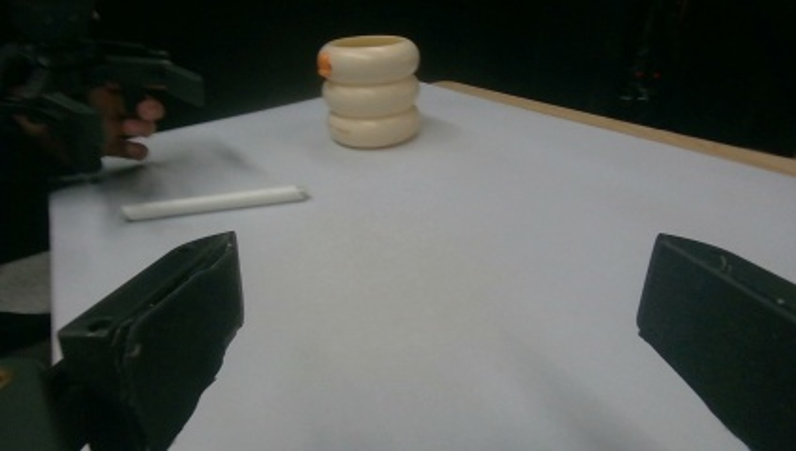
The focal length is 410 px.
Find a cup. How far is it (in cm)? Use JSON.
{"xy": [368, 64], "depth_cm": 38.1}
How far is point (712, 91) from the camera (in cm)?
152.9
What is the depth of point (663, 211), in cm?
30.0
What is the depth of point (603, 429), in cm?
16.4
